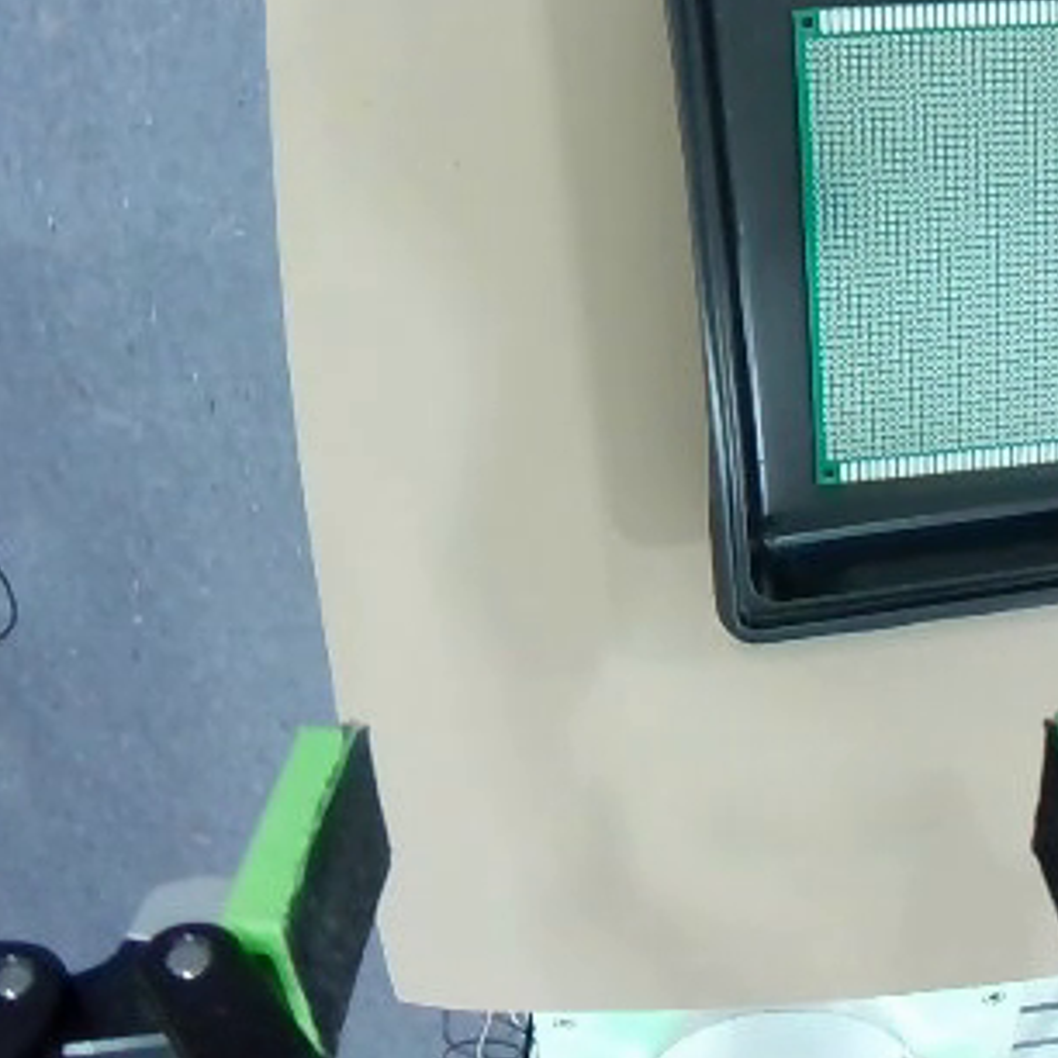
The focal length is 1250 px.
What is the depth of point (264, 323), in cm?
119.3
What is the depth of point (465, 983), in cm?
37.0
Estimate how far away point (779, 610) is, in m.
0.299
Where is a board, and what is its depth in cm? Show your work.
Location: (959, 240)
Edges: (956, 1), (971, 471)
Size in the image = √((971 − 956)² + (471 − 1)²) = 470 px
Physical size ≈ 11.9 cm
Distance from the camera = focal length × physical size ÷ size in the image = 1250 × 11.9 ÷ 470 = 31.6 cm
